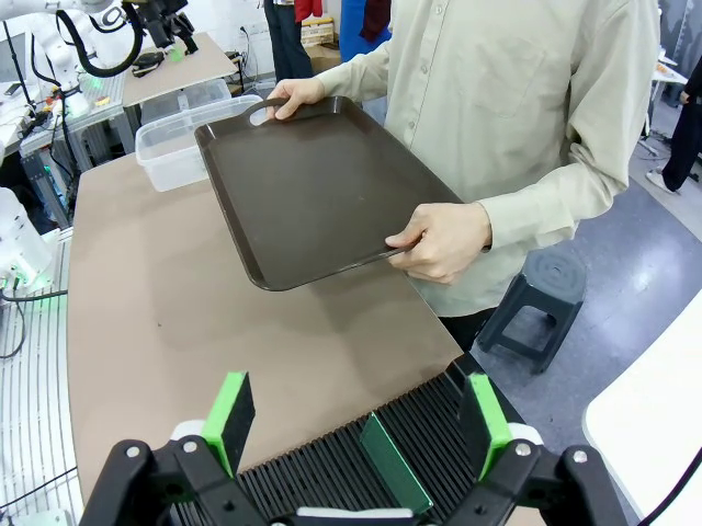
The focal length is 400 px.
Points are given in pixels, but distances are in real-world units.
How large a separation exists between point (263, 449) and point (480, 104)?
54.1cm

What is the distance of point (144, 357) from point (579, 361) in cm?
164.0

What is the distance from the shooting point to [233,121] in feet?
2.021

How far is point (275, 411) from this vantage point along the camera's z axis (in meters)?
0.500

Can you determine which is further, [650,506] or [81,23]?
[81,23]

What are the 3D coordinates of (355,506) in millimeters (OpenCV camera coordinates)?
(6, 272, 404)

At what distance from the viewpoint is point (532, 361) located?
1.500 metres

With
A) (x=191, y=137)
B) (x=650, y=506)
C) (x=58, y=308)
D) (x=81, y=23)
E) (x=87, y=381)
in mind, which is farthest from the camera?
(x=81, y=23)

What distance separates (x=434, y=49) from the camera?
0.489 meters

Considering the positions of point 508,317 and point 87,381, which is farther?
point 508,317

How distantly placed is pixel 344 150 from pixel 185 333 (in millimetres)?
388

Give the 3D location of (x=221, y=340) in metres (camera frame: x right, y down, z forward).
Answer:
(-0.199, 0.100, 0.571)

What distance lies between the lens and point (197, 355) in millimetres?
553

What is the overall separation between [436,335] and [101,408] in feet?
1.730

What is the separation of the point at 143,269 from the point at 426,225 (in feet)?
1.728

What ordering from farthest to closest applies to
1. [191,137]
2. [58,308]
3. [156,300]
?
1. [191,137]
2. [58,308]
3. [156,300]

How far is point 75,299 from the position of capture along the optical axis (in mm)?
611

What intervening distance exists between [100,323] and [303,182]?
1.405ft

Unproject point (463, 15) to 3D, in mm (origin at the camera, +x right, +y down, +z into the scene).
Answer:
(150, -346, 427)

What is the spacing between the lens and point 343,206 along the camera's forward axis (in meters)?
0.517

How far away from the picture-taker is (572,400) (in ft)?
4.460

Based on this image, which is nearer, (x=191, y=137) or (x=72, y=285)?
(x=72, y=285)

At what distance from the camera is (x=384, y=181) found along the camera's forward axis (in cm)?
56.4
